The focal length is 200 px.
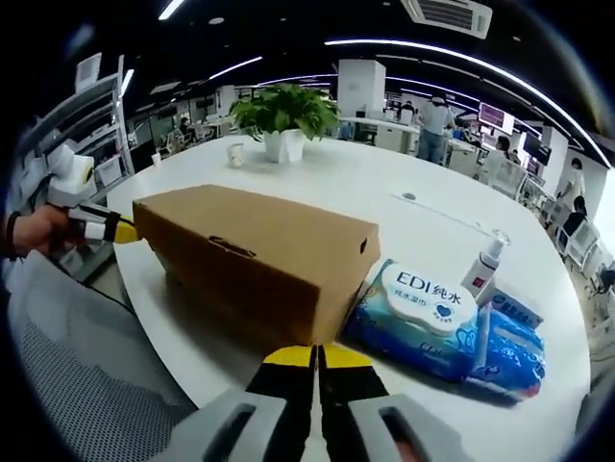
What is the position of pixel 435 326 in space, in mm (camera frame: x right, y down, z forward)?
(103, 67, 144)

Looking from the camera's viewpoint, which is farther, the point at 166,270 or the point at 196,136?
the point at 196,136

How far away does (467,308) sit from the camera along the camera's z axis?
0.153 metres

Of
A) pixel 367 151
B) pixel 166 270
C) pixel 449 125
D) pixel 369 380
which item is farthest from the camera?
pixel 449 125

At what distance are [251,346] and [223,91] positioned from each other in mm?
7413

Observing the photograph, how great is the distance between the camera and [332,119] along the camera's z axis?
59.8 centimetres

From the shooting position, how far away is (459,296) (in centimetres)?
16.6

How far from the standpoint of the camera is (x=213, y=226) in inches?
5.71

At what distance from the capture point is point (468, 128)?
386.6cm

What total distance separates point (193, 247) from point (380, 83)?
585.7 cm

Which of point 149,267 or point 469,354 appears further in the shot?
point 149,267

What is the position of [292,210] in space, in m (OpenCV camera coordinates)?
(-0.024, -0.038, 0.198)

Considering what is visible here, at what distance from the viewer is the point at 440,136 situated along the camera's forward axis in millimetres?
2002

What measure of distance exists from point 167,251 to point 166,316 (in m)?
0.111

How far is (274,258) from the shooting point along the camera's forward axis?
0.114 meters

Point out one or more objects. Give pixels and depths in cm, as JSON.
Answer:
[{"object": "box", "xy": [260, 256], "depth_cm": 11.4}, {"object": "small pump bottle", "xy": [485, 260], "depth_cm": 18.4}]

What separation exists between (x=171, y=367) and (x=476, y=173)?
3.406 m

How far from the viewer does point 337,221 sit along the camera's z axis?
0.185 m
